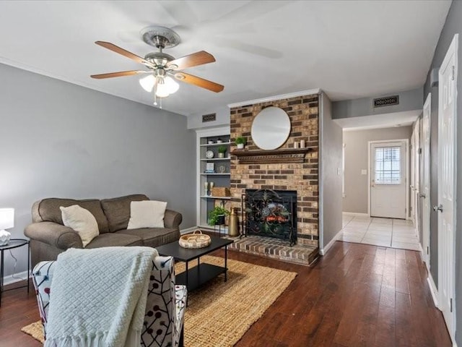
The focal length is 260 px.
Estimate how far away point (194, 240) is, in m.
2.71
